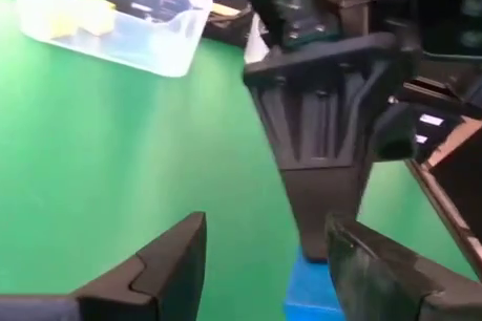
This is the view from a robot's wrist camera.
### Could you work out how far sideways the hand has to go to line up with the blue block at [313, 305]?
right 1.4cm

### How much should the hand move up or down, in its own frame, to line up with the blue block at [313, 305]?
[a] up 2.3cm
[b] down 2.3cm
b

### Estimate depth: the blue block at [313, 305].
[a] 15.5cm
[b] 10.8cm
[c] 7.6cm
b

